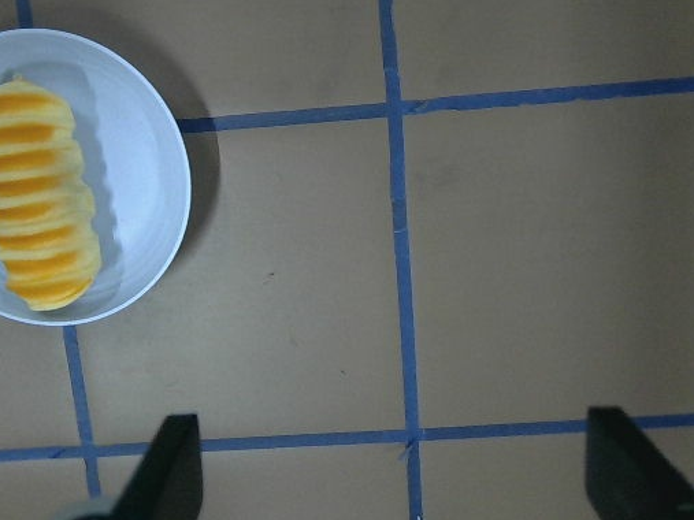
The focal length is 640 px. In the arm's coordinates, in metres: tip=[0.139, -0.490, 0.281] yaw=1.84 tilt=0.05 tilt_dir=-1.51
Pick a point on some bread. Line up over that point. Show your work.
Bread: pixel (40, 201)
Going straight down, the gripper lands at: (379, 236)
Gap right in the image ≈ -0.217 m
Gap up in the image ≈ 0.033 m
Image right, in the arm's axes = (cos(yaw), sin(yaw)) = (cos(1.84), sin(1.84)) = (-0.266, 0.964)
Image up, in the arm's axes = (-sin(yaw), cos(yaw)) = (-0.964, -0.266)
Move = gap right × image right + gap up × image up = -0.217 × (-0.266, 0.964) + 0.033 × (-0.964, -0.266) = (0.026, -0.218) m
Target = tip + move = (0.139, -0.490) + (0.026, -0.218) = (0.165, -0.708) m
Length of the move = √(0.026² + (-0.218)²) = 0.220 m
Lined up to begin with (within 0.02 m)? 0.220 ≥ 0.02, so no
